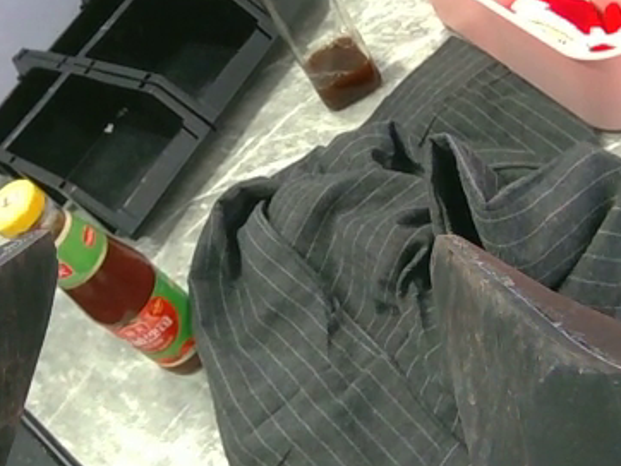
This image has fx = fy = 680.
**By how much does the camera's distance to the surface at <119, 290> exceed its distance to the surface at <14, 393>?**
29.1 cm

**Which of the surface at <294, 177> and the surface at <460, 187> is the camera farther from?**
the surface at <294, 177>

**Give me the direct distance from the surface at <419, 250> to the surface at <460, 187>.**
6.6 cm

